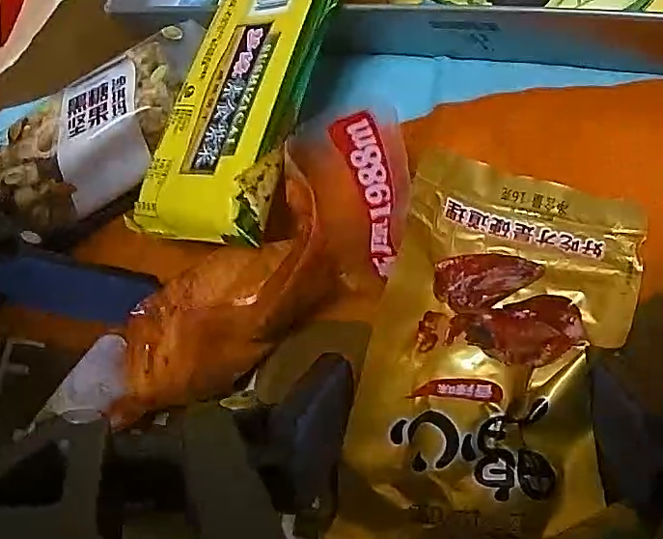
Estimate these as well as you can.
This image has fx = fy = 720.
At what distance from the camera does the point at (477, 504) appear?
A) 18.7 cm
B) 12.7 cm
C) 8.6 cm
Answer:
B
Work out whether the point at (350, 336) or the point at (437, 436) is the more distant one.
A) the point at (437, 436)
B) the point at (350, 336)
Answer:
B
Which is the more distant of the point at (603, 269) and the point at (322, 241)?
A) the point at (322, 241)
B) the point at (603, 269)
Answer:
A
In terms of distance from the camera, does the point at (465, 354) exceed the point at (304, 141)?
A) No
B) Yes
Answer:
A
How far from the point at (603, 269) is the gold pouch seen at (504, 369)?
A) 4.0 cm
B) 5.8 cm
C) 2.8 cm
Answer:
C
Please compute the straight-line distance between the point at (477, 504) and the point at (350, 336).
A) 11.2 cm
B) 7.4 cm
Answer:
B
